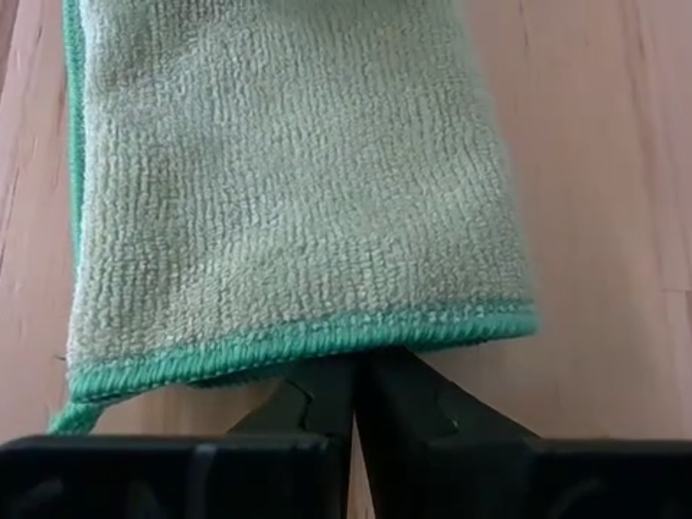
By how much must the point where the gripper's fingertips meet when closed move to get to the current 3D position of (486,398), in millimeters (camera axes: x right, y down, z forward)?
(30, 12, 2)

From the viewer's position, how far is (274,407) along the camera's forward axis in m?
0.064

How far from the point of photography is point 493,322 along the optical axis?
0.091m

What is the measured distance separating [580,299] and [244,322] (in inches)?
3.29

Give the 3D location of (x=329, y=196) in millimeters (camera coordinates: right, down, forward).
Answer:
(-4, -13, 97)

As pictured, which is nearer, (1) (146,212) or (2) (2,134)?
(1) (146,212)

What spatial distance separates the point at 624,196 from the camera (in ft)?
0.412

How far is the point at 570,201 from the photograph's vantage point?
124 millimetres

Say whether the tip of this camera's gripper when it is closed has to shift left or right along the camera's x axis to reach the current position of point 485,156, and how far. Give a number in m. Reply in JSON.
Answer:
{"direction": "right", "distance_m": 0.027}

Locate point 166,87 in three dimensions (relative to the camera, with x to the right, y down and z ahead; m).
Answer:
(-0.040, -0.039, 0.103)

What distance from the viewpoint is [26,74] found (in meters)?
0.124

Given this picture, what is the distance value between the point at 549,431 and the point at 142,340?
9.3 cm

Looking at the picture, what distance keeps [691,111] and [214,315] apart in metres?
0.137

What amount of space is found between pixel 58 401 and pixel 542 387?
0.115 m

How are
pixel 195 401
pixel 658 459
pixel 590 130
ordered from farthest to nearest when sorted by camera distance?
pixel 590 130, pixel 195 401, pixel 658 459

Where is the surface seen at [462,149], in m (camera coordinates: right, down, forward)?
(0.025, -0.024, 0.105)

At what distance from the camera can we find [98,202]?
92 mm

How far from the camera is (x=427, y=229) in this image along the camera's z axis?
9.6 cm

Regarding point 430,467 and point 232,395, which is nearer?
point 430,467

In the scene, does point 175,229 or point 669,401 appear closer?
point 175,229

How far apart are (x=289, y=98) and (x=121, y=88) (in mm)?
38

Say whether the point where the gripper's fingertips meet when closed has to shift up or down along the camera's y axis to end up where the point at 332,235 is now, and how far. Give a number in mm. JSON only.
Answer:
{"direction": "up", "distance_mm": 25}

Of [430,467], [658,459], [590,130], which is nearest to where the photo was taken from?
[658,459]

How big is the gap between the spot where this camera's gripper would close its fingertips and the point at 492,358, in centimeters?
3.2

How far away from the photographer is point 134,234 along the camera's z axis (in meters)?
0.090

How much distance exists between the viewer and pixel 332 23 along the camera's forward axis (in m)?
0.111
